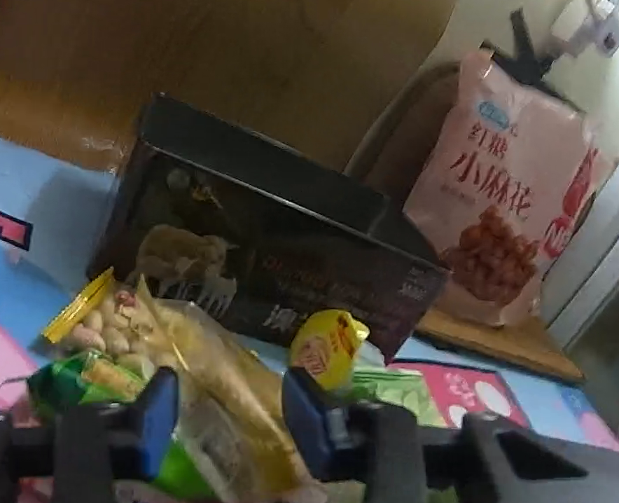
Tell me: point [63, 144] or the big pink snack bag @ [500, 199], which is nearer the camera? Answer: point [63, 144]
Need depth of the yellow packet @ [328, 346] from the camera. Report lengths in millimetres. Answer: 287 millimetres
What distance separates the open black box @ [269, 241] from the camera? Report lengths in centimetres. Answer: 27.5 centimetres
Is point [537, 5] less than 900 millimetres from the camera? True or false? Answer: true
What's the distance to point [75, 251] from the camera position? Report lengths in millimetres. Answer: 276 millimetres
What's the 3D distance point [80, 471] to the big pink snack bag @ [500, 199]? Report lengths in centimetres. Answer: 46.0 centimetres
